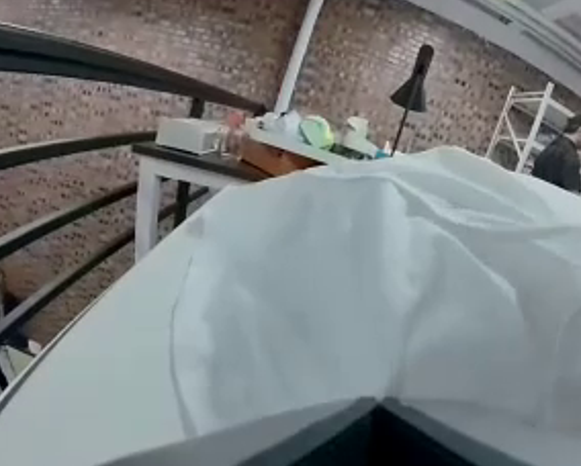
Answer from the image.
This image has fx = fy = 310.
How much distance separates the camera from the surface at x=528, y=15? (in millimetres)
about 1942 mm

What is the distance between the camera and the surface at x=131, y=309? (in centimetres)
about 23 cm

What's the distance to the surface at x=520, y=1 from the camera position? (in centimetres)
about 186 cm

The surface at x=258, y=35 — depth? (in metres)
about 2.71 m

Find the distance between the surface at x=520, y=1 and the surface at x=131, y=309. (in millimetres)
about 3349 mm

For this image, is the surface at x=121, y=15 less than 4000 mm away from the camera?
yes

